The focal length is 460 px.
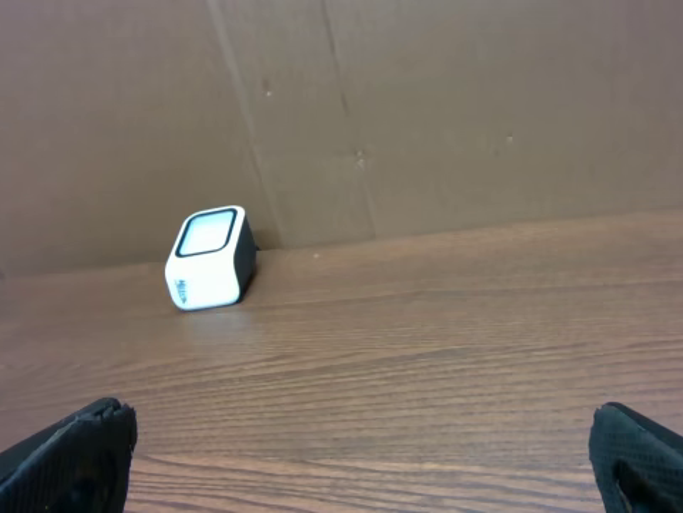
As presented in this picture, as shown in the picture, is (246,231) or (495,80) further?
(246,231)

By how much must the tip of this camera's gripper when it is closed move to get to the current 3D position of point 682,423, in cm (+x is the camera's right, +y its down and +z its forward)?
(21.2, 7.3, 18.5)

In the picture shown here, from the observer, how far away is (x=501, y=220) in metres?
0.605

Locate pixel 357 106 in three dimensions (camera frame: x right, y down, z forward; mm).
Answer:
(22, -192, 588)

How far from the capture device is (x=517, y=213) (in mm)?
594

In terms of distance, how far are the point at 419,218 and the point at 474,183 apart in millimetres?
90

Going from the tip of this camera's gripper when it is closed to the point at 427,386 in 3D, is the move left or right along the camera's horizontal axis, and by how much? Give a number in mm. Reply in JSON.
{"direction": "right", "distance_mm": 64}

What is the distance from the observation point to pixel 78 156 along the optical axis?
2.461 ft

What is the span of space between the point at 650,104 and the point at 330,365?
0.455 metres

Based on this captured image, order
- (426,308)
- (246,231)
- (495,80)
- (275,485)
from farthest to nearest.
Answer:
(246,231), (495,80), (426,308), (275,485)

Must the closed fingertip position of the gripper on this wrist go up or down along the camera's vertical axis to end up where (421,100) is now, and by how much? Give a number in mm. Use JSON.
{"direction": "up", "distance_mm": 227}

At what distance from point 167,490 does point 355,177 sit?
0.430 meters

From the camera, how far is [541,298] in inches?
17.20

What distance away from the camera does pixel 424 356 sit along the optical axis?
1.320ft

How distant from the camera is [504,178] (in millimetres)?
579

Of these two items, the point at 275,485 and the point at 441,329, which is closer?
the point at 275,485

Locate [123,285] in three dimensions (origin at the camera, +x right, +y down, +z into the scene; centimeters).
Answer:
(-33.1, 4.4, 72.5)

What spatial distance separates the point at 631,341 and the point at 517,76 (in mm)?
323

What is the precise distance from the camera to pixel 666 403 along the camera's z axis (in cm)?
29.5

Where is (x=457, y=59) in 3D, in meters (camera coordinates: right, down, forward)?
(0.136, -0.231, 0.530)

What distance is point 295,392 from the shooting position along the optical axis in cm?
40.1

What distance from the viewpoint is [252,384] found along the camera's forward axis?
0.426m

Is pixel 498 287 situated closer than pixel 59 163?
Yes

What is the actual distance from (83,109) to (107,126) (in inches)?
1.68

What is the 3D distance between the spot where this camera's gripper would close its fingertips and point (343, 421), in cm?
27.9

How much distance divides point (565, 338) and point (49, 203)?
32.81 inches

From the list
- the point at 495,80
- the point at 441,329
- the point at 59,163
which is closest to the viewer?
the point at 441,329
